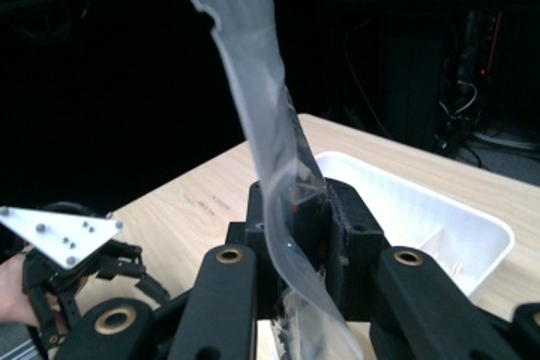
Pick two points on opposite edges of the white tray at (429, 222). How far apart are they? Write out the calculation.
Physical size: about 22.1 cm
Edges: (325, 152), (495, 265)
Apparent size = sqrt((495 - 325)^2 + (265 - 152)^2) = 204 px
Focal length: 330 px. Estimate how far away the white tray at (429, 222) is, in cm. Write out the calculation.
Distance = focal length * physical size / apparent size = 330 * 22.1 / 204 = 35.8 cm
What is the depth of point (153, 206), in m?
0.572
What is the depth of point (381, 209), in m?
0.405
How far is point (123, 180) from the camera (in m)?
1.075
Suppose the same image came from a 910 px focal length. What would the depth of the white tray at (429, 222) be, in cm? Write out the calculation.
Distance = focal length * physical size / apparent size = 910 * 22.1 / 204 = 98.6 cm
